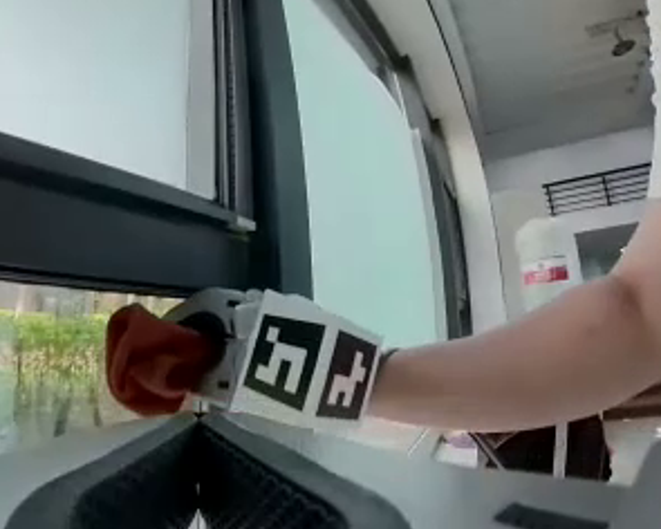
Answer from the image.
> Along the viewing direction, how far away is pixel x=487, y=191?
From the lens, pixel x=487, y=191 is about 286.9 centimetres away.
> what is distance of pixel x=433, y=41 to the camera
The depth of pixel x=433, y=41 is 210.6 centimetres.
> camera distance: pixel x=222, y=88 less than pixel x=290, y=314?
No.
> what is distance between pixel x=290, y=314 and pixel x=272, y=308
As the crow flies, pixel x=290, y=314 to pixel x=272, y=308 is 1.5 centimetres.
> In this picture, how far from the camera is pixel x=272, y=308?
The depth of pixel x=272, y=308 is 22.4 centimetres.
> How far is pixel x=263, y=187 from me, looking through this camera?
From the viewpoint of this photo, pixel x=263, y=187 is 41.5 centimetres away.
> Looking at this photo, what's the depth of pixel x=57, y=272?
As far as I can tell, pixel x=57, y=272 is 20.1 centimetres from the camera.
